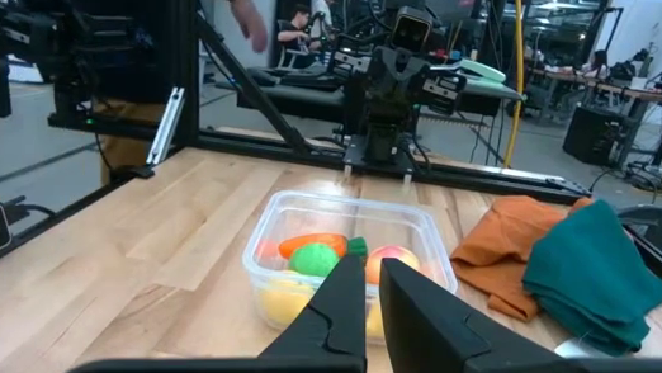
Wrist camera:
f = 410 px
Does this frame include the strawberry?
no
